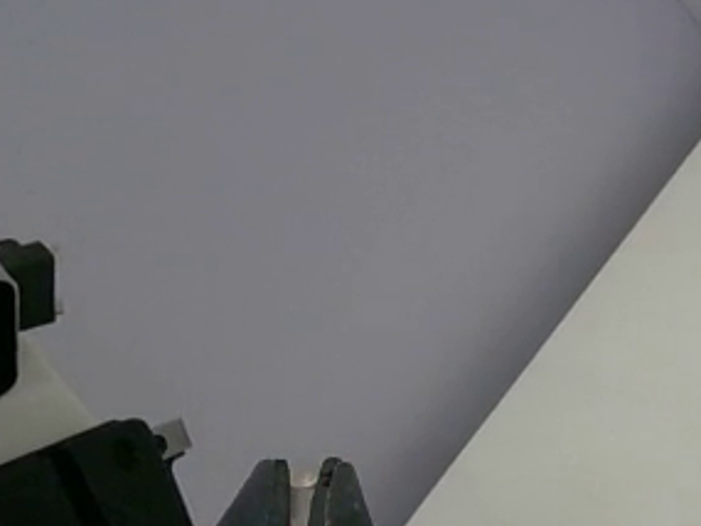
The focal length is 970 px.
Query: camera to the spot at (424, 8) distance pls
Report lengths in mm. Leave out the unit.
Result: 834
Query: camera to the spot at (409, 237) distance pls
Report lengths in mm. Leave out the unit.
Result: 831
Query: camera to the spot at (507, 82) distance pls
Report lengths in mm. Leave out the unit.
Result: 866
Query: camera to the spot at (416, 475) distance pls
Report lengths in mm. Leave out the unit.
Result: 836
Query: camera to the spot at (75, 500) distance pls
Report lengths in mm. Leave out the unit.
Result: 231
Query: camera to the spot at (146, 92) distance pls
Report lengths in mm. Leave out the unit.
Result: 746
